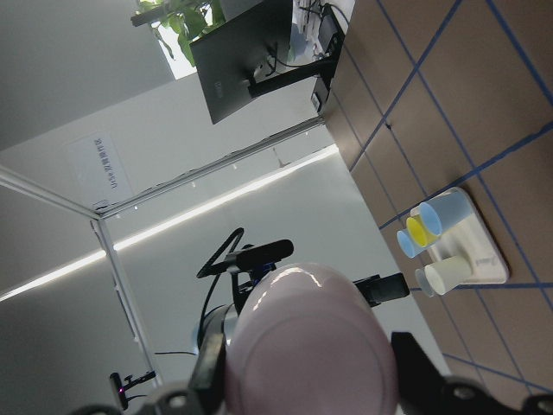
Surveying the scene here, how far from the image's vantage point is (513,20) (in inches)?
21.50

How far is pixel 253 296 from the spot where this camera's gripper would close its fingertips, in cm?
3.3

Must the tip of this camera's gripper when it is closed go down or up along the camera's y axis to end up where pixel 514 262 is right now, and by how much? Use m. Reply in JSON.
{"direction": "down", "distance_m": 0.049}

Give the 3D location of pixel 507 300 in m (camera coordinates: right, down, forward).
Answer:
(0.493, 0.199, 0.861)

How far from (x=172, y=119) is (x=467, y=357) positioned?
233.2 cm

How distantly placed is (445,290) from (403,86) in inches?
18.73

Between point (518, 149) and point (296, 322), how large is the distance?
639 millimetres

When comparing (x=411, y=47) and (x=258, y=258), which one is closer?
(x=258, y=258)

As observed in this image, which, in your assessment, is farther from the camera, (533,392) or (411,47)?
(533,392)

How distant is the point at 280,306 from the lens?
15.1 centimetres

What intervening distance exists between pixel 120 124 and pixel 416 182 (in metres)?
2.344

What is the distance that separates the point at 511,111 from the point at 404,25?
11.46 inches

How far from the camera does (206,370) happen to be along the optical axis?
126 mm

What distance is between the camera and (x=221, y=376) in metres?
0.138

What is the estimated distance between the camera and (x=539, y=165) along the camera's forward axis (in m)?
0.616

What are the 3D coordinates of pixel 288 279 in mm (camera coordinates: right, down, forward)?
(4, 31, 172)

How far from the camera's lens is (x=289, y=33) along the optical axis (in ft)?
4.082

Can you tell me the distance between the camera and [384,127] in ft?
3.513

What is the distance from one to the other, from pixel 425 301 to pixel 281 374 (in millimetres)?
1313

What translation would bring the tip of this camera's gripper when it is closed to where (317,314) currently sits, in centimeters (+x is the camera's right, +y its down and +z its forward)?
(0.3, -1.8, -1.2)

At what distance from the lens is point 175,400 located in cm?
10.7

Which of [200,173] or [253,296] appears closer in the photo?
[253,296]

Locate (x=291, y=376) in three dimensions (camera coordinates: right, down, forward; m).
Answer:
(0.005, 0.061, 0.145)

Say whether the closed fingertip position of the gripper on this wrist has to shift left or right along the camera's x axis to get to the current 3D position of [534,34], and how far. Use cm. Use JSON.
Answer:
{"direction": "right", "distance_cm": 32.6}

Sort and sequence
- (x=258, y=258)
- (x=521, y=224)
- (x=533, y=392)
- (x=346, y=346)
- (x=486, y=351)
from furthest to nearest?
(x=486, y=351), (x=533, y=392), (x=521, y=224), (x=258, y=258), (x=346, y=346)

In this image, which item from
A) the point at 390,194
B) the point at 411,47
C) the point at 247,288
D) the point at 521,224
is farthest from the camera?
the point at 390,194

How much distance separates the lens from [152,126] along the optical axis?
280.2 cm
